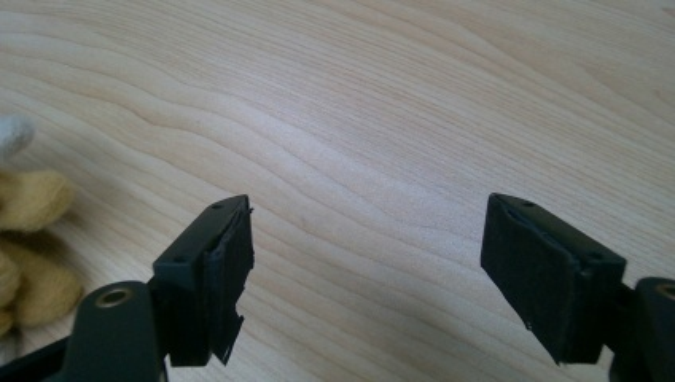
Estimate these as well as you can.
(1) For my depth test, please say which of pixel (169, 237) and pixel (54, 67) is the farther object.
Solution: pixel (54, 67)
(2) i need the depth for the table seen at (382, 120)
Answer in centimeters.
Solution: 16.8
(3) Compute the norm of the vector from pixel (631, 210) to the table seen at (382, 120). Answer in centimeters.
Solution: 11.3
(4) Camera distance of pixel (104, 249)? Answer in centimeters.
Solution: 14.8
(5) How far into the scene is pixel (183, 207), counting from the camera? Answer in centimeters.
Solution: 15.5
(6) What depth would a depth sensor at the camera report for pixel (631, 210)? Answer in centimeters.
Solution: 14.5
(7) For the log: distance between pixel (54, 67) and pixel (183, 207)? Answer in centimeters.
Solution: 12.3
